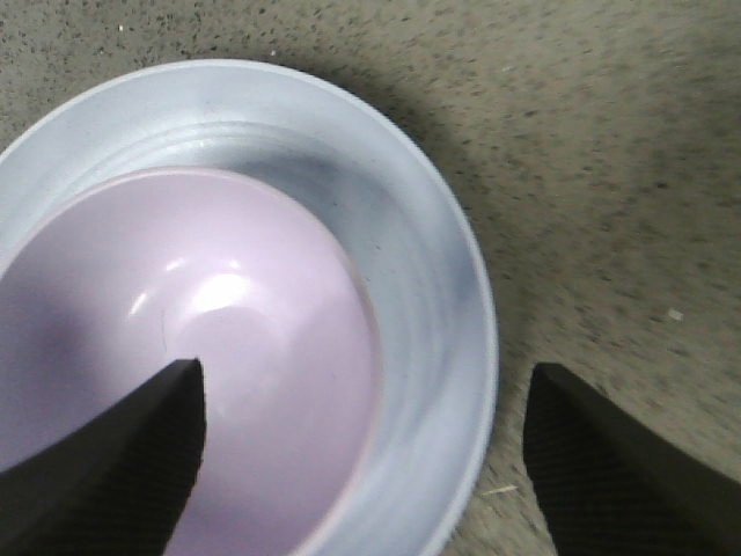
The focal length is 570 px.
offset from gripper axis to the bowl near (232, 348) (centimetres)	left by 5.2, then down by 3.7
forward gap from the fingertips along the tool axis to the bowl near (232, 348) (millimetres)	86
